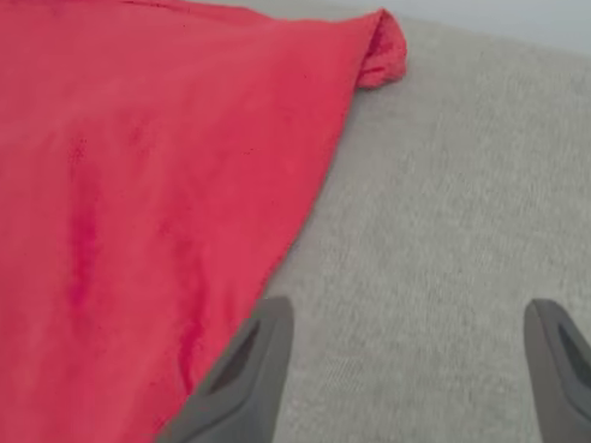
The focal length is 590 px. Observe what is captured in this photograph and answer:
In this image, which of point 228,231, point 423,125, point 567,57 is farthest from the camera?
point 567,57

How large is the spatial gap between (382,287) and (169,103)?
5.40 inches

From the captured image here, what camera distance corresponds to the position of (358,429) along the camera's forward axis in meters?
0.198

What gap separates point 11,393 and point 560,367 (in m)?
0.192

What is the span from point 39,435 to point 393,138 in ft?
0.600

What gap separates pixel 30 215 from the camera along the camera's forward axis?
26.4 centimetres

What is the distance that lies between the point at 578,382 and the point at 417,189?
0.600 ft

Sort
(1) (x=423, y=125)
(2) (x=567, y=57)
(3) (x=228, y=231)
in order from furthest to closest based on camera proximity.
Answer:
(2) (x=567, y=57) → (1) (x=423, y=125) → (3) (x=228, y=231)

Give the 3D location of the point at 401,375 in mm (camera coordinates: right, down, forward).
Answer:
(37, 54, 207)

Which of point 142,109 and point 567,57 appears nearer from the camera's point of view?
point 142,109

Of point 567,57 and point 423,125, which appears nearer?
point 423,125

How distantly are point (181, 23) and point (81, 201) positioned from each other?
14.3 centimetres

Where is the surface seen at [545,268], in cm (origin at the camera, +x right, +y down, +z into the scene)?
(10.0, 1.9, 22.7)

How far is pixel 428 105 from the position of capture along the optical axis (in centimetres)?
29.9

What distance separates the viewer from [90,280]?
24.2cm

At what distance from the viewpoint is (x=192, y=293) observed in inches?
9.03

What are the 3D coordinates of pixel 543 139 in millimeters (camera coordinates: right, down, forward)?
(121, -40, 276)

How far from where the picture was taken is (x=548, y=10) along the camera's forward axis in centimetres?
47.2

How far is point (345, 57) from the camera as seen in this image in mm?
295

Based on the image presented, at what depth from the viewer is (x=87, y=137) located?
0.286 metres

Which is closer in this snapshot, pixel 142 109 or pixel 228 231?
pixel 228 231

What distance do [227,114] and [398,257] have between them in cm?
10.5

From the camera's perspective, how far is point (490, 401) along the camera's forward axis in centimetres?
19.7
